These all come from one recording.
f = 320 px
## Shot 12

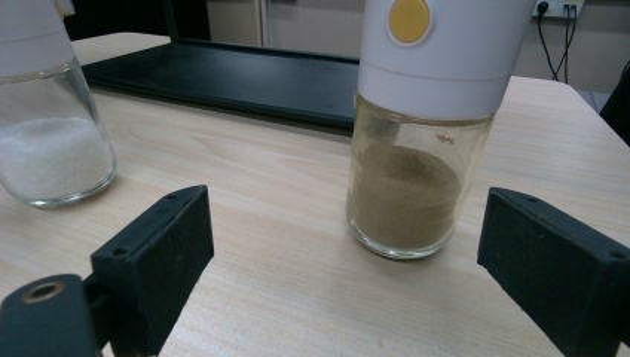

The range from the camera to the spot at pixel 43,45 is 16 cm.
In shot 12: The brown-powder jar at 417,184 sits 14 cm from the camera.
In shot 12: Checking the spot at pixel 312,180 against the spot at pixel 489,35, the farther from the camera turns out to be the spot at pixel 312,180.
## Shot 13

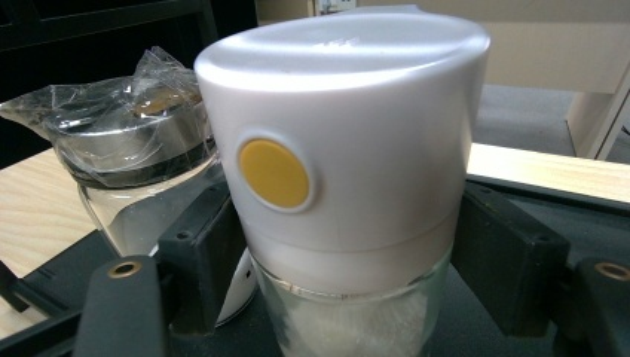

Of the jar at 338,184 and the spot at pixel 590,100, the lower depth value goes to the jar at 338,184.
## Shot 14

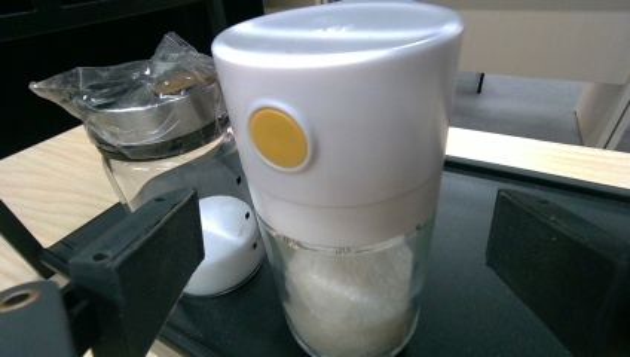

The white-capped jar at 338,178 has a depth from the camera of 7 cm.
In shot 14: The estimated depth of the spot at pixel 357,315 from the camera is 11 cm.
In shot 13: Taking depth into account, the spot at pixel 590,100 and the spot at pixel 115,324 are 188 cm apart.
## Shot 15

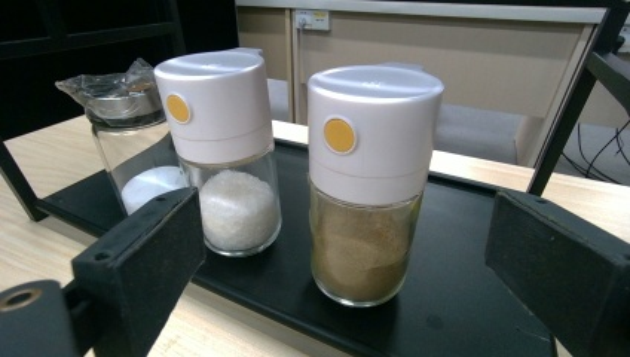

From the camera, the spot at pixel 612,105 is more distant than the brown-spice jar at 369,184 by 107 cm.
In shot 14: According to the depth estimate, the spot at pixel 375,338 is 12 cm from the camera.
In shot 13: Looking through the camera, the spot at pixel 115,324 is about 5 cm away.
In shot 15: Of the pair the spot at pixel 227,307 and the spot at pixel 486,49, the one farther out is the spot at pixel 486,49.
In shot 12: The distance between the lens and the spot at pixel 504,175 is 24 cm.
